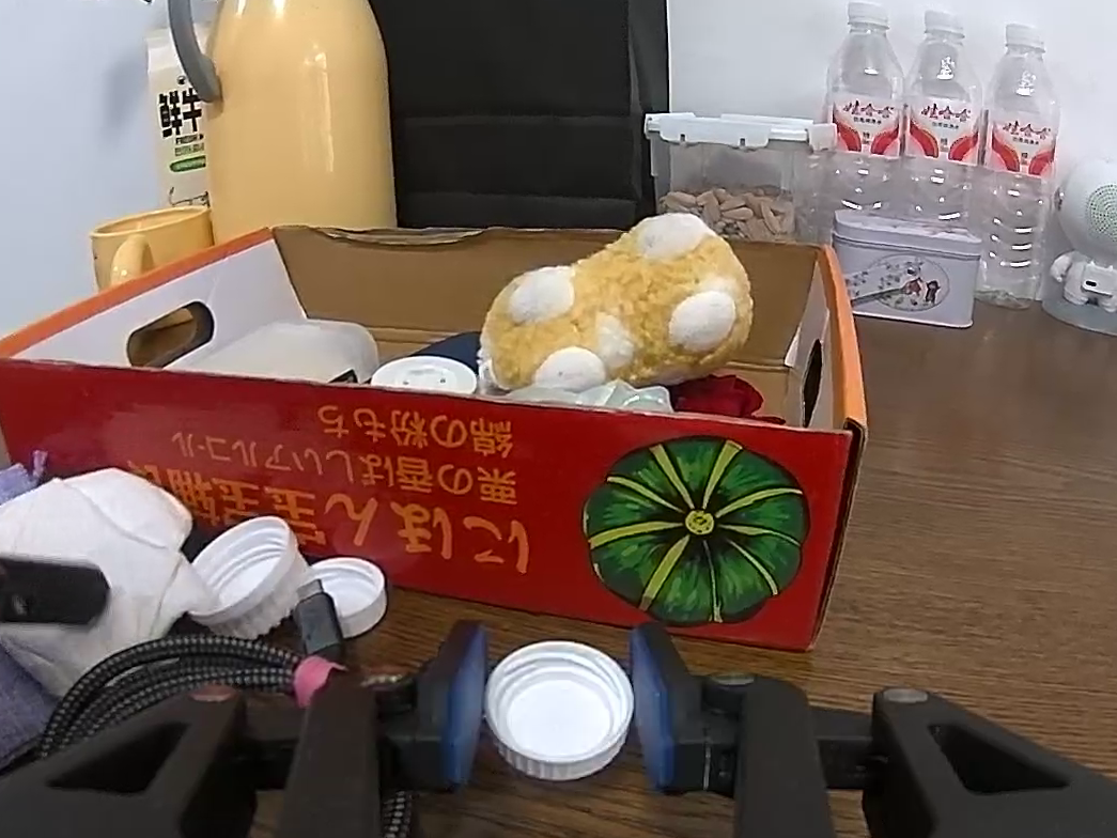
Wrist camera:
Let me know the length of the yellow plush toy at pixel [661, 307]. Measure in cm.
9.2 cm.

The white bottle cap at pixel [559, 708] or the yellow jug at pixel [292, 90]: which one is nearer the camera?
The white bottle cap.

